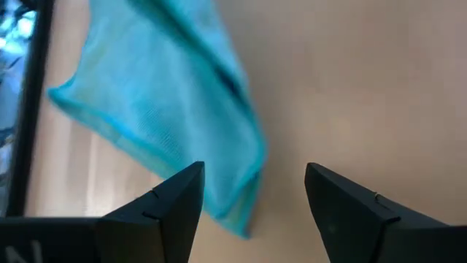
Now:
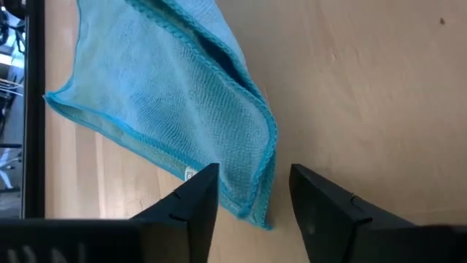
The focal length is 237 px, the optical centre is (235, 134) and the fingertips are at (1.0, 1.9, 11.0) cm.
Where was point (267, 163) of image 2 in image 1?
[253, 176]
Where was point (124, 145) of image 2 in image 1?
[120, 147]
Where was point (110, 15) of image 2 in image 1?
[121, 24]
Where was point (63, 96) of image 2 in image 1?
[64, 93]
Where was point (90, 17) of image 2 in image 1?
[101, 24]
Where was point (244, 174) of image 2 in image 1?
[231, 186]
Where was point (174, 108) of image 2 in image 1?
[173, 120]
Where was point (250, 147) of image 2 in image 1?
[239, 161]
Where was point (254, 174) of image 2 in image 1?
[240, 187]
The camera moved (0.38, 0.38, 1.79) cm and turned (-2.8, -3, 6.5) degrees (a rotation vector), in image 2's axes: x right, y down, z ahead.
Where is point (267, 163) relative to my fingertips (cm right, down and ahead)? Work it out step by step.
Same point in image 1: (253, 176)
Lens distortion: small
Without the rotation = (253, 176) rotated by (2.8, 3, -6.5) degrees = (269, 161)
Shift in x = 269 - 267 = 2 px, too small to triangulate
Depth by eye ≈ 11.5 cm
Right of the camera = (x - centre x) × depth / focal length = (267 - 235) × 11.5 / 237 = 1.6 cm
Down from the camera = (y - centre y) × depth / focal length = (163 - 134) × 11.5 / 237 = 1.4 cm
From the fingertips = (right, down, depth) - fingertips = (1.6, 1.4, 11.5) - (1.0, 1.9, 11.0) = (0.6, -0.5, 0.5) cm
Is that point where the fingertips would close? maybe
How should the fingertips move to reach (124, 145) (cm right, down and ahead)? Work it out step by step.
Same point in image 1: (120, 147)
Lens distortion: small
Without the rotation = (120, 147) rotated by (2.8, 3, -6.5) degrees = (137, 147)
Shift in x = 137 - 124 = 13 px
Pixels from centre = 137 - 235 = -98 px
Depth = (focal length × move right - pixels from centre × move ahead) / shift = (237 × 0.38 - (-98) × 1.79) / 13 = (90.06 - (-175.42)) / 13 = 265.48 / 13 = 20.4 cm
Right of the camera = (x - centre x) × depth / focal length = (124 - 235) × 20.4 / 237 = -9.6 cm
Down from the camera = (y - centre y) × depth / focal length = (145 - 134) × 20.4 / 237 = 0.9 cm
From the fingertips = (right, down, depth) - fingertips = (-9.6, 0.9, 20.4) - (1.0, 1.9, 11.0) = (-10.6, -1.0, 9.4) cm
Is that point where the fingertips would close? no
